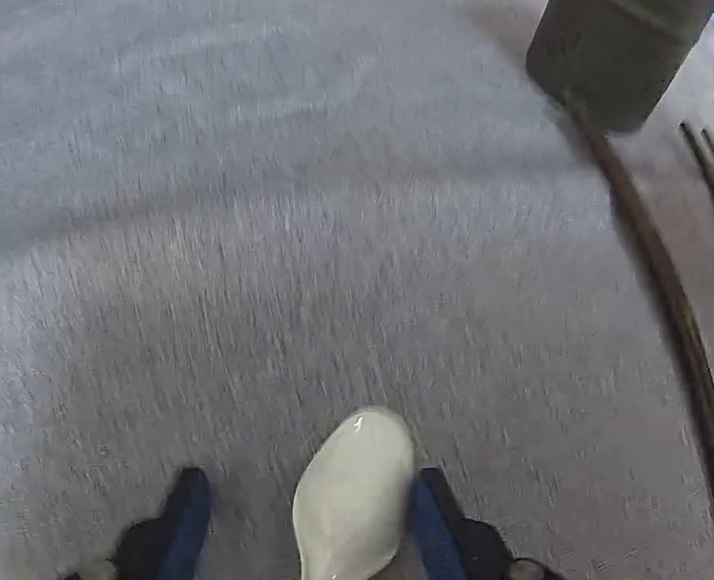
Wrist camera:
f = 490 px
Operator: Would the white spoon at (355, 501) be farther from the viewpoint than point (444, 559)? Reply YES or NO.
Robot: YES
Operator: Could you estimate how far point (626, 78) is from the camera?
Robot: Approximately 18.7 centimetres
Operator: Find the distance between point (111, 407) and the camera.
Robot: Approximately 12.8 centimetres
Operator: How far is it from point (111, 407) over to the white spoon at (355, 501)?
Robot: Approximately 7.7 centimetres
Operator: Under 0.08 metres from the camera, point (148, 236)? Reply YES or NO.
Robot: NO
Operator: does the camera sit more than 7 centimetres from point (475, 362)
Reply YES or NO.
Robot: YES
